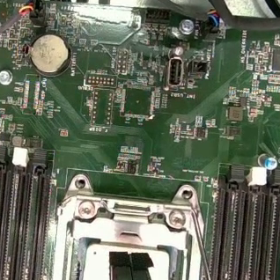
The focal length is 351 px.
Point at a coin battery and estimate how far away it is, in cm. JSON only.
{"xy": [49, 53], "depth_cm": 18.1}
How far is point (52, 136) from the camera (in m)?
0.186
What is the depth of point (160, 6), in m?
0.198
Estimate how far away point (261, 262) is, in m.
0.175
